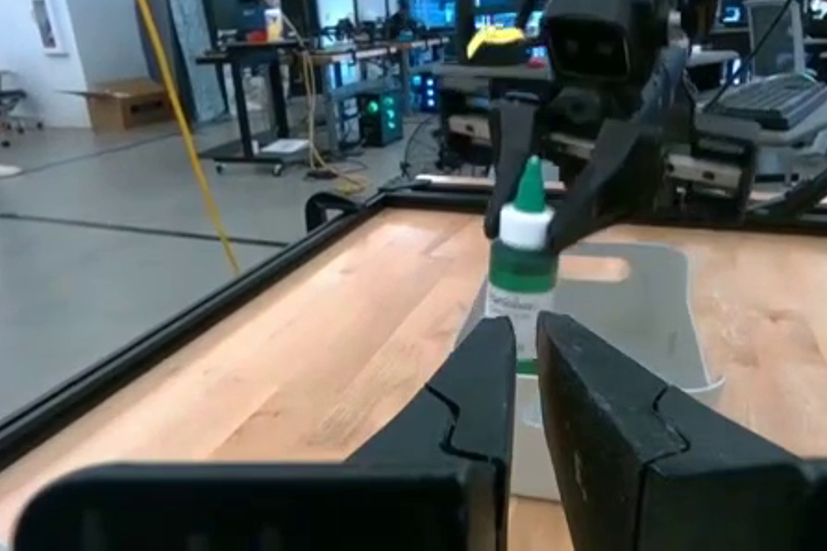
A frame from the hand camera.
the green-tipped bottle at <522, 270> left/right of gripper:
Right.
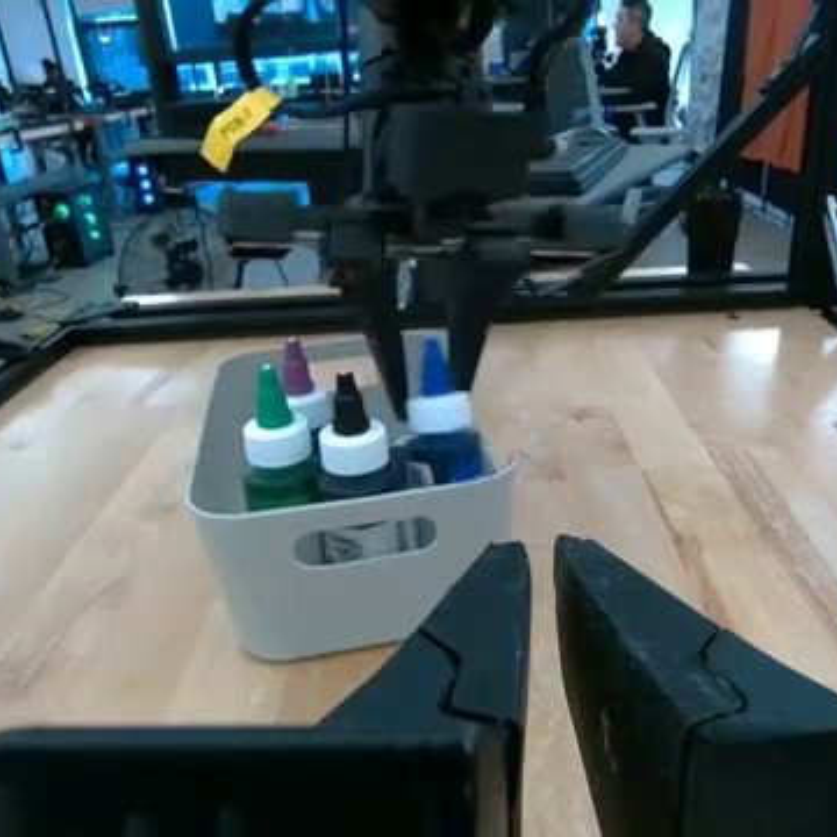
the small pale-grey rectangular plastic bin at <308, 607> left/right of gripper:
Left.
